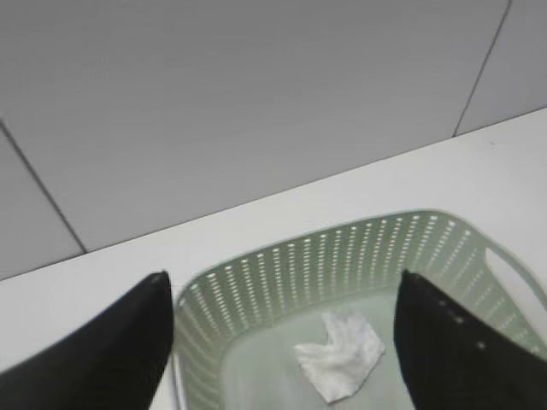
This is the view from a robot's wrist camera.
distance from camera to the surface at [395, 190]?
about 446 mm

I want to know how far the surface at [302, 212] is from the camera.
about 436 mm

closest to cam between the surface at [138, 323] and the surface at [55, 130]?
the surface at [138, 323]

The surface at [395, 190] is how far from the surface at [138, 323]?
about 387 mm

Find the distance between the surface at [502, 159] and the camera.
about 454 mm

